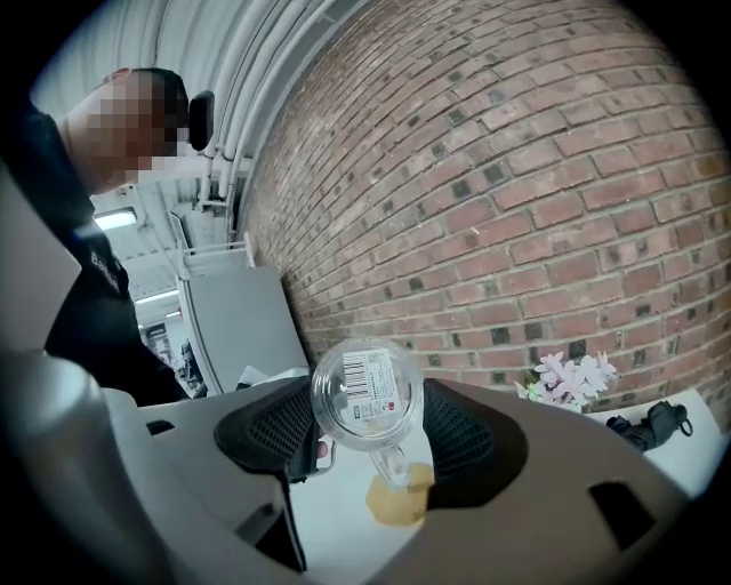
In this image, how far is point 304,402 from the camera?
0.265 feet

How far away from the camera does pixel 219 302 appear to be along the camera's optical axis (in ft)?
2.31

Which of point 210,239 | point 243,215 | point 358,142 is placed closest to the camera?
point 358,142

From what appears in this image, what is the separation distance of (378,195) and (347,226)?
0.537 ft

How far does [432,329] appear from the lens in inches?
18.07

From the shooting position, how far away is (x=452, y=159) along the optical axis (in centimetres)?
32.0

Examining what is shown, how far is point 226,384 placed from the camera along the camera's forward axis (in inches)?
24.85

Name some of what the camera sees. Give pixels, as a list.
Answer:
- clear glass cup (368, 391)
- wooden mug tree (399, 503)

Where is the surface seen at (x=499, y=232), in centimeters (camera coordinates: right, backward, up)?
(28.1, -30.1, 12.5)

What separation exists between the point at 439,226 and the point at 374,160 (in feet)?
0.98

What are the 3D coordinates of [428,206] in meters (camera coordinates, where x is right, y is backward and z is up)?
(0.156, -0.392, 0.214)

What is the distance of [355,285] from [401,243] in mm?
240

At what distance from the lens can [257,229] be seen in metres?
1.32

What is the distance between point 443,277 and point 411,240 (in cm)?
12.9

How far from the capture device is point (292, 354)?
922mm

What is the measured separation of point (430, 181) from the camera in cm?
37.2

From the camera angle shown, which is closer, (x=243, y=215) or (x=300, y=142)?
(x=300, y=142)

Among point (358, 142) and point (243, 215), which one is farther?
point (243, 215)
